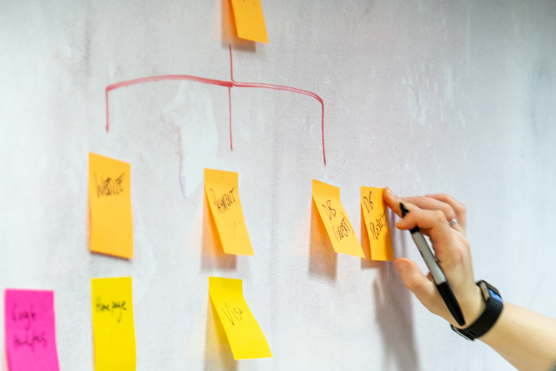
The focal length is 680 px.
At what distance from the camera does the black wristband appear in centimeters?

about 67.0 centimeters

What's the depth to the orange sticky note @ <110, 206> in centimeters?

about 51.4 centimeters

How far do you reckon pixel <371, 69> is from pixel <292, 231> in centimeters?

about 19.2 centimeters

